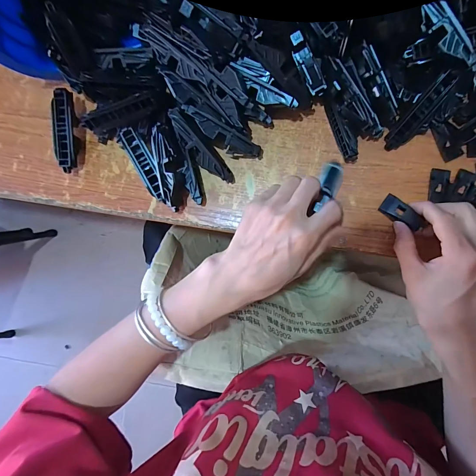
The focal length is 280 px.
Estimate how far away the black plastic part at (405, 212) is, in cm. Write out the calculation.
Endpoints: (383, 200), (424, 228)
Actual size ≈ 4.8 cm
Size in pixels = √((424 − 383)² + (228 − 200)²) = 50 px
Depth = focal length × actual size / size in pixels = 280 × 4.8 / 50 = 26.9 cm
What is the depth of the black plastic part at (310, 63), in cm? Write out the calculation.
Endpoints: (292, 33), (322, 93)
Actual size ≈ 6.4 cm
Size in pixels = √((322 − 292)² + (93 − 33)²) = 67 px
Depth = focal length × actual size / size in pixels = 280 × 6.4 / 67 = 26.7 cm
